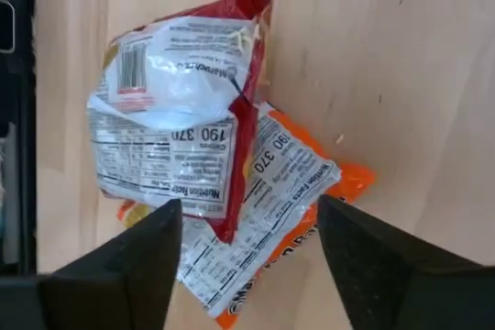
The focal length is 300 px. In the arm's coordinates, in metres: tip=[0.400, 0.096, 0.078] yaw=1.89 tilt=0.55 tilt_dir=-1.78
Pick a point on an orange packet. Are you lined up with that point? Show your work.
Orange packet: pixel (287, 210)
Going straight down, the gripper lands at: (290, 191)
Gap right in the picture ≈ -0.001 m
Gap up in the picture ≈ -0.010 m
Picture right, in the arm's axes = (cos(yaw), sin(yaw)) = (cos(1.89), sin(1.89)) = (-0.314, 0.949)
Picture up, in the arm's axes = (-sin(yaw), cos(yaw)) = (-0.949, -0.314)
Move = gap right * picture right + gap up * picture up = -0.001 * (-0.314, 0.949) + (-0.010) * (-0.949, -0.314) = (0.010, 0.002) m
New position = tip + move = (0.400, 0.096) + (0.010, 0.002) = (0.410, 0.098) m
Distance to move = sqrt(0.010^2 + 0.002^2) = 0.010 m
Lined up (within 0.02 m)? 0.010 < 0.02, so yes
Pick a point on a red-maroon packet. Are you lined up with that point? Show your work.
Red-maroon packet: pixel (173, 119)
Going straight down, the gripper lands at: (290, 191)
Gap right in the picture ≈ -0.042 m
Gap up in the picture ≈ 0.037 m
Picture right, in the arm's axes = (cos(yaw), sin(yaw)) = (cos(1.89), sin(1.89)) = (-0.314, 0.949)
Picture up, in the arm's axes = (-sin(yaw), cos(yaw)) = (-0.949, -0.314)
Move = gap right * picture right + gap up * picture up = -0.042 * (-0.314, 0.949) + 0.037 * (-0.949, -0.314) = (-0.022, -0.051) m
New position = tip + move = (0.400, 0.096) + (-0.022, -0.051) = (0.378, 0.045) m
Distance to move = sqrt((-0.022)^2 + (-0.051)^2) = 0.056 m
Lined up (within 0.02 m)? 0.056 >= 0.02, so no
